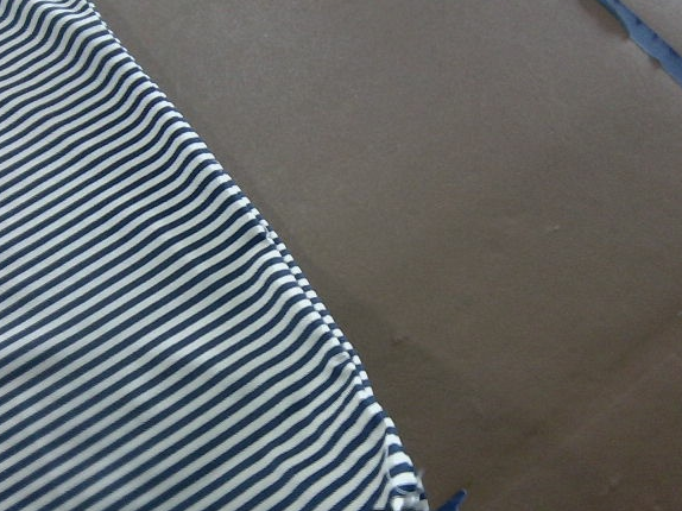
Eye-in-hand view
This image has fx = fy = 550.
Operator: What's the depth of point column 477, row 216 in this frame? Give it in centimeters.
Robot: About 21.8 centimeters
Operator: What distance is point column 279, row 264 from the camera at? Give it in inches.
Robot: About 8.3 inches
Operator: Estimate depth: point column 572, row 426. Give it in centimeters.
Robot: About 19.5 centimeters
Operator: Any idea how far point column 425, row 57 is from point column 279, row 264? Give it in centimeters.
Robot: About 11.3 centimeters
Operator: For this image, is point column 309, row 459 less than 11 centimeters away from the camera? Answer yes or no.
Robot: No
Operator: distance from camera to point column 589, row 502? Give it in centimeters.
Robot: About 18.8 centimeters
